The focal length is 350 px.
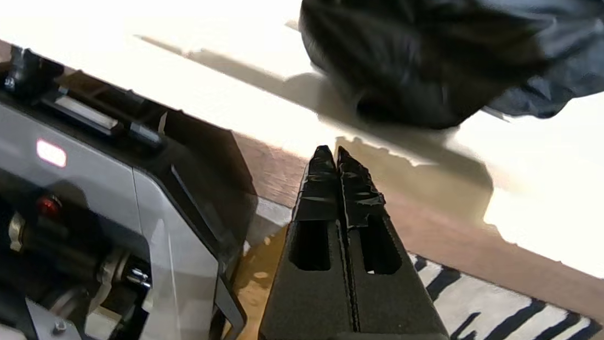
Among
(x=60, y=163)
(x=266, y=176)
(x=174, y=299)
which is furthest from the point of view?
(x=266, y=176)

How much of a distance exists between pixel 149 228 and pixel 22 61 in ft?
0.742

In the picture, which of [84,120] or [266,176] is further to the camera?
[266,176]

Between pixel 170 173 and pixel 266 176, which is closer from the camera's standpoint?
pixel 170 173

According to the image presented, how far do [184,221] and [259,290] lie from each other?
43.9 cm

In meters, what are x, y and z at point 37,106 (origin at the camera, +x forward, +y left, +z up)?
(0.397, 0.300, 0.072)

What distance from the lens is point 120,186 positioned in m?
0.399

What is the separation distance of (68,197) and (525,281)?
0.786 m

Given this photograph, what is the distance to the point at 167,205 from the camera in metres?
0.399

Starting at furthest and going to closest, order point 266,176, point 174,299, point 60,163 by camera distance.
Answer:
1. point 266,176
2. point 174,299
3. point 60,163

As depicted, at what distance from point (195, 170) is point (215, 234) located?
0.285 feet

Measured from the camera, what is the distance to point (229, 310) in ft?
1.701

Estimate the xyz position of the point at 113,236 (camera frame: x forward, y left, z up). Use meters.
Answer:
(0.450, 0.244, -0.086)

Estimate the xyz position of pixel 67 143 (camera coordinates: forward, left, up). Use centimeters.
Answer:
(38.3, 25.7, 2.9)

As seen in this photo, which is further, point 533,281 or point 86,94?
point 533,281

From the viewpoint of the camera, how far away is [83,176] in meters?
0.403

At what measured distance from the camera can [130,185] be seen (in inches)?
15.57

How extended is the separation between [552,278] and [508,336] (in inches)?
7.04

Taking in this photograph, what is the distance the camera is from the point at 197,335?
1.754ft

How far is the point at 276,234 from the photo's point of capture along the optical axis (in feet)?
2.374

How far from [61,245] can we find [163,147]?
239mm

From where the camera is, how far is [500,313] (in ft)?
2.373

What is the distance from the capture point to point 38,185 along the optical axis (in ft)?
1.390
